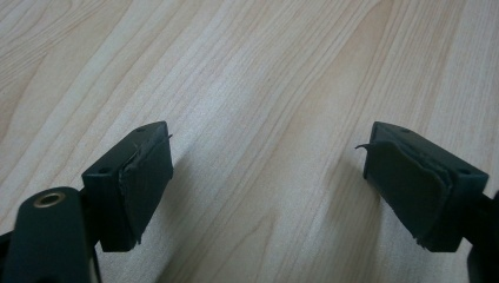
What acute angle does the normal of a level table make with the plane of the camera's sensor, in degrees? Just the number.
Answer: 65
